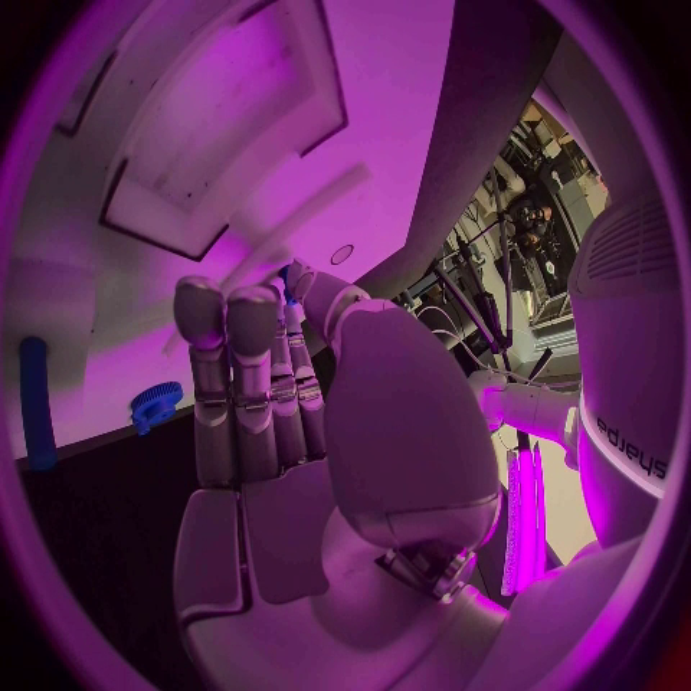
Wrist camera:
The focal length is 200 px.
<question>Given pixel (170, 324) and pixel (462, 153), return the one farther from the camera.</question>
<answer>Pixel (462, 153).</answer>
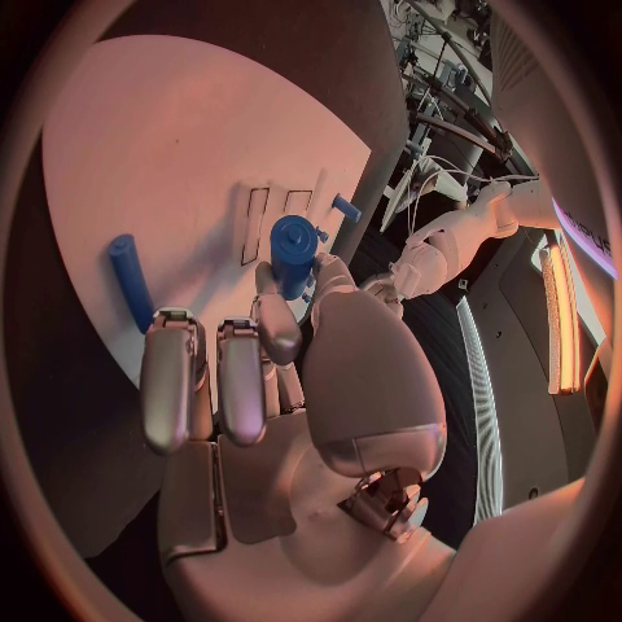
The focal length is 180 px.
<question>Given pixel (201, 139) and pixel (451, 307), return the one farther from the camera.</question>
<answer>Pixel (451, 307).</answer>
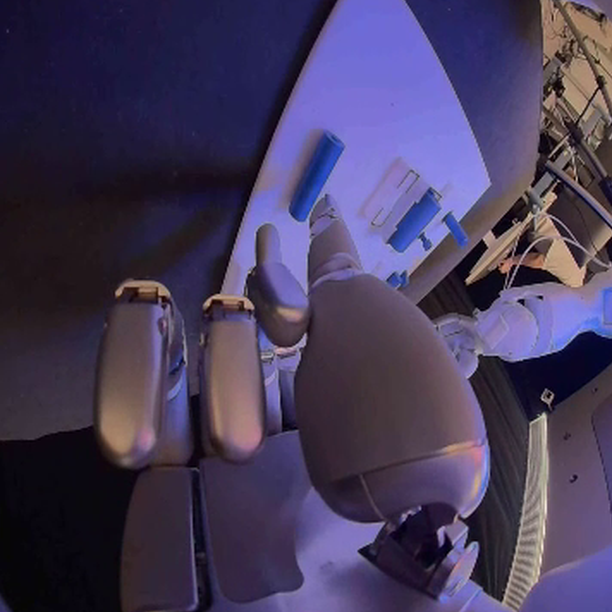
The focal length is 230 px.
<question>Given pixel (286, 250) and pixel (293, 183), return the one farther from the camera.</question>
<answer>Pixel (286, 250).</answer>
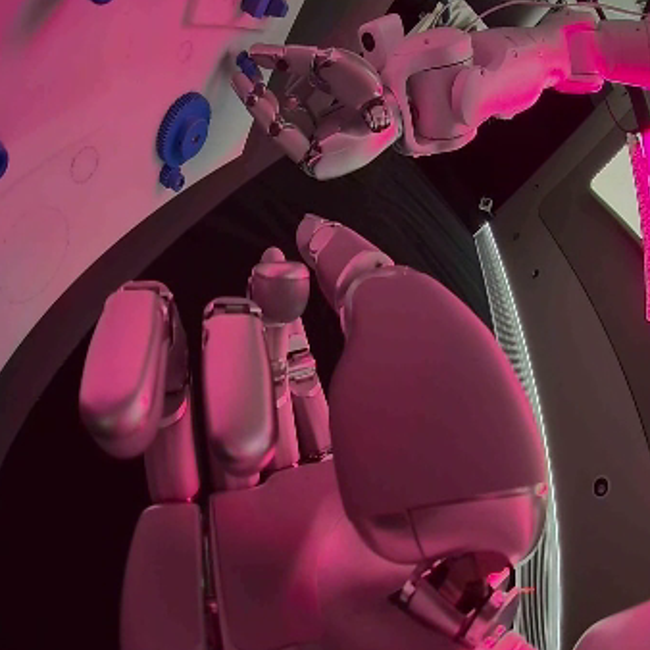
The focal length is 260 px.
<question>Given pixel (120, 185) and pixel (247, 172), return the one farther from the camera.</question>
<answer>Pixel (247, 172).</answer>
